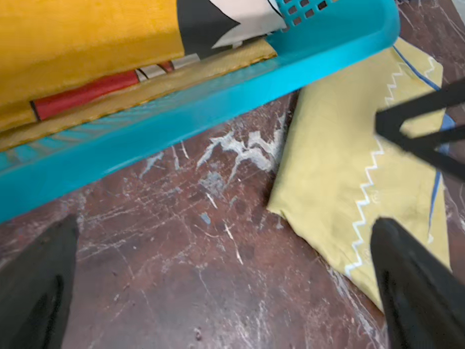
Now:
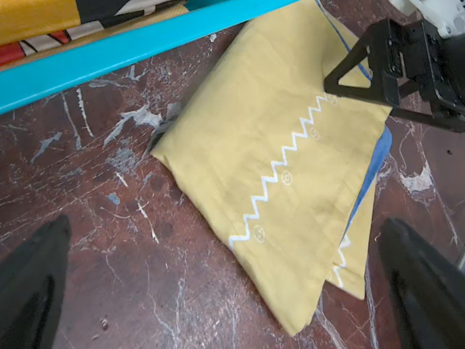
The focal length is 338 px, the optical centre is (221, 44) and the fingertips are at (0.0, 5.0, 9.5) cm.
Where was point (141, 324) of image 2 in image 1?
[228, 340]
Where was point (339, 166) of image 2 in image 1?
[409, 195]
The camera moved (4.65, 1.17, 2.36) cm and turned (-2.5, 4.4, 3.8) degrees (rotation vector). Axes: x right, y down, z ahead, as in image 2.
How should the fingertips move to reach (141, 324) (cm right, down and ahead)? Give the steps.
Match in image 1: (228, 340)
Lens distortion: small
Without the rotation = (228, 340) rotated by (2.5, -4.4, -3.8) degrees = (221, 314)
Parallax in x = 221 - 141 = 80 px
Pixels from centre = 221 - 221 = 0 px
Depth = (focal length * move right - pixels from centre * move ahead) / parallax = (338 * 4.65 - 0 * 2.36) / 80 = (1571.7 - 0) / 80 = 1571.7 / 80 = 19.6 cm
Right of the camera ~ -4.7 cm
Down from the camera ~ 15.2 cm
From the fingertips = (right, down, depth) - fingertips = (-4.7, 15.2, 19.6) - (0.0, 5.0, 9.5) = (-4.7, 10.2, 10.1) cm
Would the fingertips close on that exact spot? no
